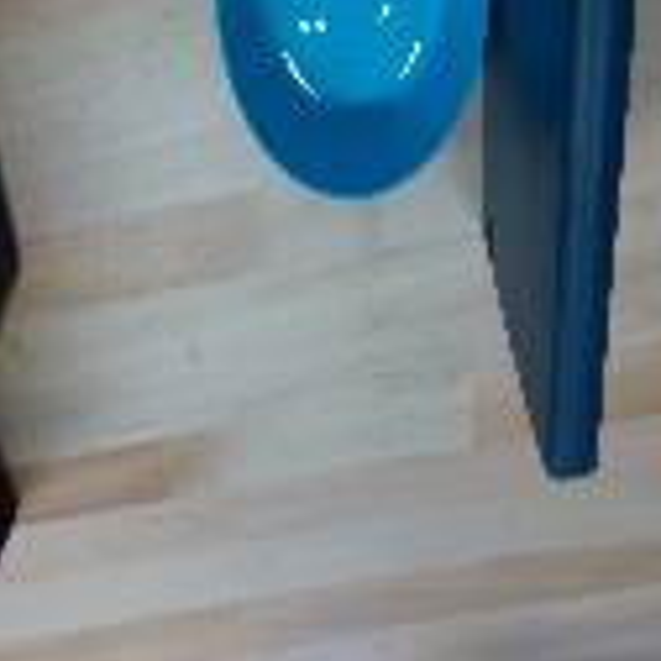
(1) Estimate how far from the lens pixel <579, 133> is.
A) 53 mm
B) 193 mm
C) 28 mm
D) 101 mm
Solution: B
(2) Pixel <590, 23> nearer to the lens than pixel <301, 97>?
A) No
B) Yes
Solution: B
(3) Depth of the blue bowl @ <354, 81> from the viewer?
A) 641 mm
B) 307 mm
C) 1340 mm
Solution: B
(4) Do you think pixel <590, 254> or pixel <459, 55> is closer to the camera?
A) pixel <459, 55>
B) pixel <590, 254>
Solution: B
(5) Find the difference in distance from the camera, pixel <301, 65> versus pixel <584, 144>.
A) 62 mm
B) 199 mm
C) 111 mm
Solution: C
